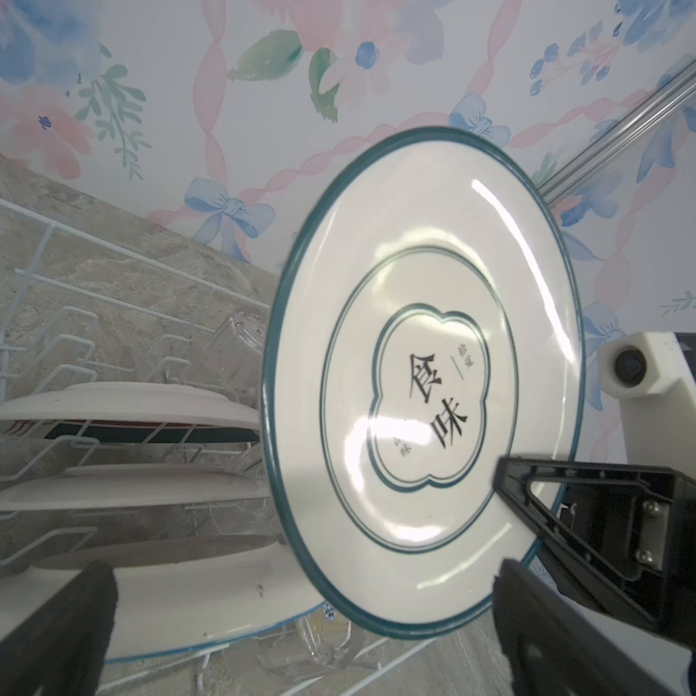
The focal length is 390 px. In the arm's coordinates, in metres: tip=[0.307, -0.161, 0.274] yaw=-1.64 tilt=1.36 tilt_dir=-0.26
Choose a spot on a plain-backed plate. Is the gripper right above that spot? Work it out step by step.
Plain-backed plate: at (204, 590)
Going straight down, the gripper lands at: (145, 653)
Offset right in the picture ≈ 0.018 m
Offset up in the picture ≈ 0.022 m
Picture right, in the arm's axes = (cos(yaw), sin(yaw)) = (cos(-1.64), sin(-1.64)) = (-0.069, -0.998)
Picture up, in the arm's axes = (-sin(yaw), cos(yaw)) = (0.998, -0.069)
Move = offset right * picture right + offset up * picture up = 0.018 * (-0.069, -0.998) + 0.022 * (0.998, -0.069) = (0.021, -0.019) m
New position = tip + move = (0.307, -0.161) + (0.021, -0.019) = (0.328, -0.180) m
Length of the move = sqrt(0.021^2 + (-0.019)^2) = 0.028 m
Lined up (within 0.02 m)? 0.028 >= 0.02, so no
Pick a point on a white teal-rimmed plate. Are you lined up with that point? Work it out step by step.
White teal-rimmed plate: at (424, 356)
Going straight down, the gripper lands at: (145, 653)
Offset right in the picture ≈ 0.045 m
Offset up in the picture ≈ 0.085 m
Picture right, in the arm's axes = (cos(yaw), sin(yaw)) = (cos(-1.64), sin(-1.64)) = (-0.069, -0.998)
Picture up, in the arm's axes = (-sin(yaw), cos(yaw)) = (0.998, -0.069)
Move = offset right * picture right + offset up * picture up = 0.045 * (-0.069, -0.998) + 0.085 * (0.998, -0.069) = (0.082, -0.051) m
New position = tip + move = (0.307, -0.161) + (0.082, -0.051) = (0.389, -0.212) m
Length of the move = sqrt(0.082^2 + (-0.051)^2) = 0.097 m
Lined up (within 0.02 m)? 0.097 >= 0.02, so no
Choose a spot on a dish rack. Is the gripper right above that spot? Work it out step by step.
Dish rack: at (18, 320)
Going straight down, the gripper lands at: (145, 653)
Offset right in the picture ≈ -0.118 m
Offset up in the picture ≈ 0.250 m
Picture right, in the arm's axes = (cos(yaw), sin(yaw)) = (cos(-1.64), sin(-1.64)) = (-0.069, -0.998)
Picture up, in the arm's axes = (-sin(yaw), cos(yaw)) = (0.998, -0.069)
Move = offset right * picture right + offset up * picture up = -0.118 * (-0.069, -0.998) + 0.250 * (0.998, -0.069) = (0.258, 0.101) m
New position = tip + move = (0.307, -0.161) + (0.258, 0.101) = (0.565, -0.060) m
Length of the move = sqrt(0.258^2 + 0.101^2) = 0.277 m
Lined up (within 0.02 m)? 0.277 >= 0.02, so no
